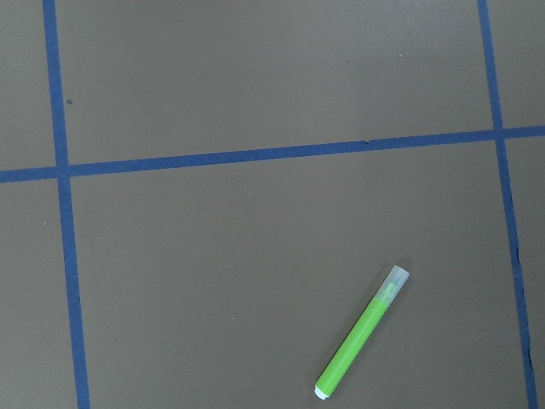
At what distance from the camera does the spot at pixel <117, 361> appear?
Estimated at 33.5 centimetres.

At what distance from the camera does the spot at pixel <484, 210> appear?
Estimated at 38.0 centimetres.

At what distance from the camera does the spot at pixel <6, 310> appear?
Estimated at 32.6 centimetres.

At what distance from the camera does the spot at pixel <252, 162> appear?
Estimated at 35.6 centimetres.

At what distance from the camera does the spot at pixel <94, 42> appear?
Estimated at 34.4 centimetres.

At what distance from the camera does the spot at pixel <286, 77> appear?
Estimated at 36.3 centimetres.

